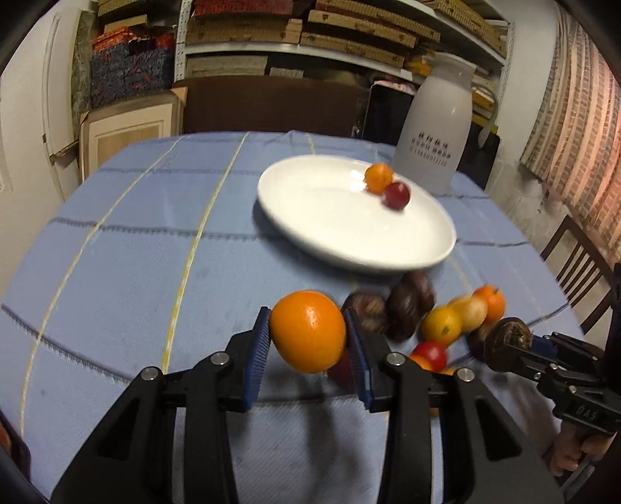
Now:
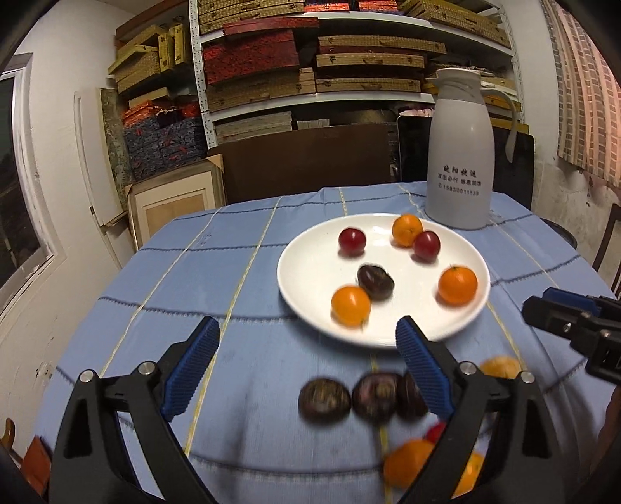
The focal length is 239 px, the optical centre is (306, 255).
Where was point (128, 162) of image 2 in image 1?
[89, 89]
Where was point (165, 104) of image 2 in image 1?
[140, 32]
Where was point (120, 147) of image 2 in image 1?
[85, 72]
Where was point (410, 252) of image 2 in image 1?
[380, 198]
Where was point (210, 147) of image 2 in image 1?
[176, 80]
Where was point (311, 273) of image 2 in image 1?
[286, 200]
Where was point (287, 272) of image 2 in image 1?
[267, 193]
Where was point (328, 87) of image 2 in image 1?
[311, 41]
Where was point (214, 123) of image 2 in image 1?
[187, 56]
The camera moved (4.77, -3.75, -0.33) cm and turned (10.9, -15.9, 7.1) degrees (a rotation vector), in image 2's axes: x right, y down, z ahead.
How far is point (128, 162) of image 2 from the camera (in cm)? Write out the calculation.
Same point in image 1: (89, 89)
Lens distortion: too large to triangulate
Depth ≈ 111.2 cm
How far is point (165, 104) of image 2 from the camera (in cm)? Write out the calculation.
Same point in image 1: (140, 32)
Lens distortion: too large to triangulate
Depth ≈ 110.3 cm
